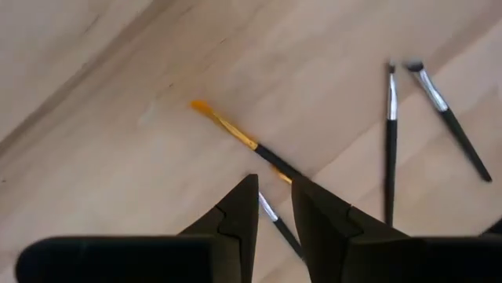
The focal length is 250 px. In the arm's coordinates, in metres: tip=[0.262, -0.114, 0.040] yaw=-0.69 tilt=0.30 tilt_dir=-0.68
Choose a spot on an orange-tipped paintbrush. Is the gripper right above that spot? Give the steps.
Orange-tipped paintbrush: at (236, 133)
Going straight down, the gripper lands at: (246, 149)
Offset right in the picture ≈ -0.007 m
Offset up in the picture ≈ 0.011 m
Picture right, in the arm's axes = (cos(yaw), sin(yaw)) = (cos(-0.69), sin(-0.69)) = (0.771, -0.637)
Picture up, in the arm's axes = (-sin(yaw), cos(yaw)) = (0.637, 0.771)
Move = offset right × picture right + offset up × picture up = -0.007 × (0.771, -0.637) + 0.011 × (0.637, 0.771) = (0.002, 0.013) m
New position = tip + move = (0.262, -0.114) + (0.002, 0.013) = (0.264, -0.101) m
Distance to move = √(0.002² + 0.013²) = 0.013 m
Lined up (within 0.02 m)? 0.013 < 0.02, so yes
